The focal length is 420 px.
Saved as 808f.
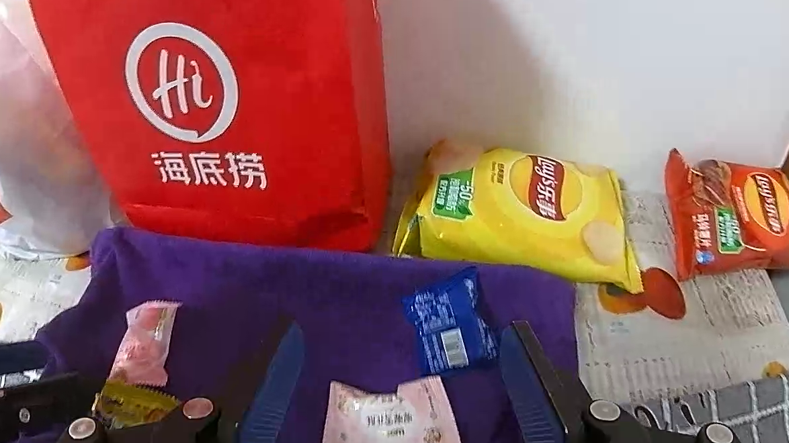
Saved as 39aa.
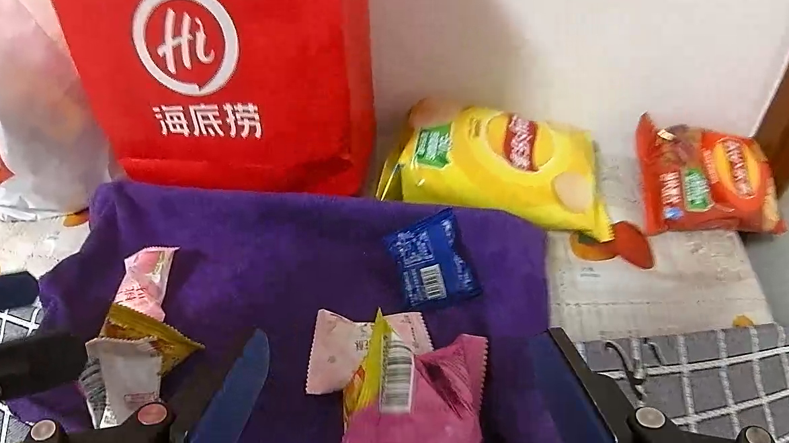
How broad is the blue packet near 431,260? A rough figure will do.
4 cm

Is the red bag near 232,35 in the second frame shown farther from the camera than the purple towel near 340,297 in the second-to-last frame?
no

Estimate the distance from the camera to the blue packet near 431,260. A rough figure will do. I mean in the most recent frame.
27 cm

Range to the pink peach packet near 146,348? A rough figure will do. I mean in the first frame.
23 cm

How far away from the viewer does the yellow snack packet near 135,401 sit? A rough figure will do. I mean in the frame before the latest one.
18 cm

